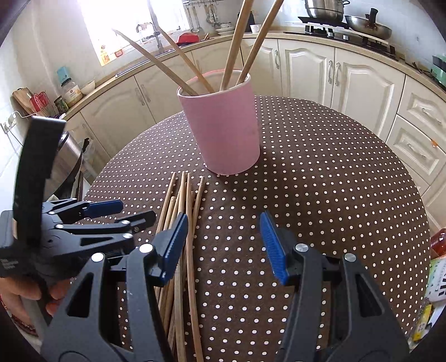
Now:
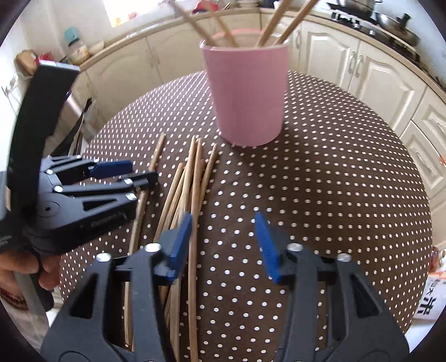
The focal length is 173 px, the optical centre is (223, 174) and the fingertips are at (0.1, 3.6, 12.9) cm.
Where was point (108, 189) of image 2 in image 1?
[104, 228]
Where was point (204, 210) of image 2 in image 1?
[197, 234]
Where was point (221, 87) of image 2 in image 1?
[200, 127]
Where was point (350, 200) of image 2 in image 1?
[330, 207]
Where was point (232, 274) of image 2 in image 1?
[226, 285]
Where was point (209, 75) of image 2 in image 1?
[188, 118]
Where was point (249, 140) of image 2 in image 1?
[231, 169]
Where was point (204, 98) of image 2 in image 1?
[191, 135]
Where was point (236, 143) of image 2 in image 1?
[221, 173]
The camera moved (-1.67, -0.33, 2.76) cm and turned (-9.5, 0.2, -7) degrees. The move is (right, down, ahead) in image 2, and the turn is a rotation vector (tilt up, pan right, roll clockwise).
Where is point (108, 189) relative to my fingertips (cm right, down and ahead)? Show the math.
Same point in image 1: (104, 228)
Lens distortion: too large to triangulate
Estimated depth ≈ 11.6 cm
Right of the camera ≈ -9.3 cm
Down from the camera ≈ 1.3 cm
Offset = (right, down, depth) - fingertips = (-9.3, 1.3, 11.6) - (0.1, 3.6, 12.9) = (-9.4, -2.3, -1.3) cm
Would closing now pinch that exact spot? no
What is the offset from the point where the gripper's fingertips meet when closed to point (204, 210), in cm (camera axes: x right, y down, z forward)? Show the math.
Same point in image 1: (197, 234)
Lens distortion: too large to triangulate
Estimated depth ≈ 16.3 cm
Right of the camera = (x - centre x) * depth / focal length = (204 - 223) * 16.3 / 173 = -1.8 cm
Down from the camera = (y - centre y) * depth / focal length = (210 - 174) * 16.3 / 173 = 3.4 cm
Offset = (right, down, depth) - fingertips = (-1.8, 3.4, 16.3) - (0.1, 3.6, 12.9) = (-1.9, -0.2, 3.4) cm
Would closing now pinch that exact spot? no
